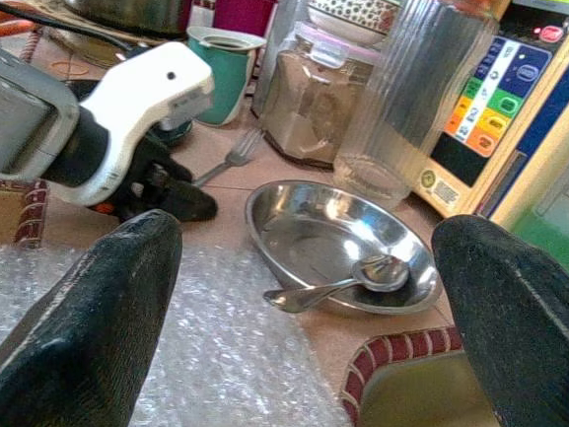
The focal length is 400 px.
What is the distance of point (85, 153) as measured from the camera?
229 mm

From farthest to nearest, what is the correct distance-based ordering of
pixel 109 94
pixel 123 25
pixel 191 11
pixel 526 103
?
pixel 191 11
pixel 123 25
pixel 526 103
pixel 109 94

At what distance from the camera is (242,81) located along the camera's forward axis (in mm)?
464

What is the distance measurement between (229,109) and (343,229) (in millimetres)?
218

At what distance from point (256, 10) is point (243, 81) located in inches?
9.09

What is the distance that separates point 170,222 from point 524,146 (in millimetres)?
348

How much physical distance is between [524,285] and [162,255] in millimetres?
69

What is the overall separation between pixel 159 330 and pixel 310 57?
0.389 meters

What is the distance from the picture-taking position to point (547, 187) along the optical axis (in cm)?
32.6

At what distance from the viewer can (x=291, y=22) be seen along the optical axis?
1.620ft

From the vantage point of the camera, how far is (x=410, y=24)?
367 mm

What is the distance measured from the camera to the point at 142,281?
72 mm

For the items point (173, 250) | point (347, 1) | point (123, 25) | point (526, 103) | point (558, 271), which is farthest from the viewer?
point (123, 25)

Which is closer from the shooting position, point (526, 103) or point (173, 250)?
point (173, 250)

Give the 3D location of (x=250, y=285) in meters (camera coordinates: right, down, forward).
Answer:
(-0.021, 0.045, 0.245)

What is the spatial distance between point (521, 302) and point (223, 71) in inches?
16.77

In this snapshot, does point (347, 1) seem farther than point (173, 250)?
Yes

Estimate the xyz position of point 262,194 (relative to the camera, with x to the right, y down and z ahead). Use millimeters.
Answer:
(-18, -16, 323)

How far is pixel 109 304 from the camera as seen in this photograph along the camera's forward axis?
61 millimetres

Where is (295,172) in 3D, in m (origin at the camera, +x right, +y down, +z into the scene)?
(0.012, -0.048, 0.452)

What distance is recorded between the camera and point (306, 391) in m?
0.192

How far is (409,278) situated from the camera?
1.017 ft

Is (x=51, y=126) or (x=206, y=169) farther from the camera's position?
(x=206, y=169)
